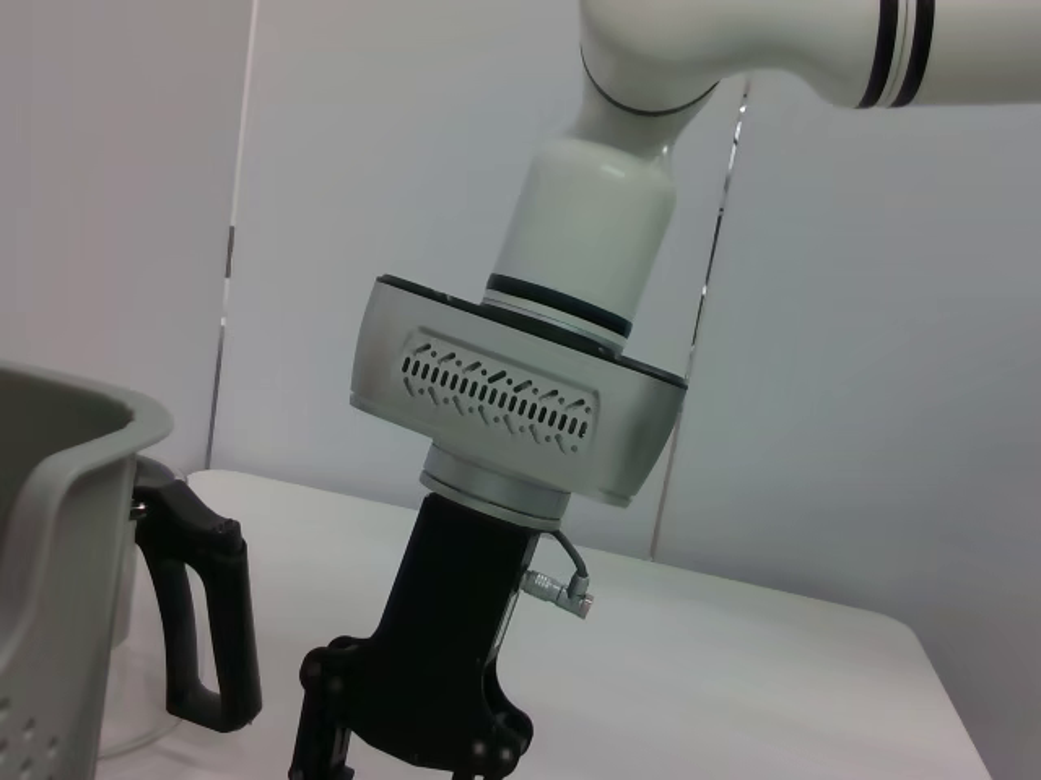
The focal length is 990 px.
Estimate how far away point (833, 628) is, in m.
0.727
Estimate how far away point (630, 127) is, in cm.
34.5
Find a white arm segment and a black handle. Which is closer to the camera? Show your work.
White arm segment: pixel (597, 199), depth: about 33.5 cm
Black handle: pixel (182, 535), depth: about 41.7 cm
Compare the depths: 33.5 < 41.7
Closer to the camera: white arm segment
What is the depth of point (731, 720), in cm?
56.2
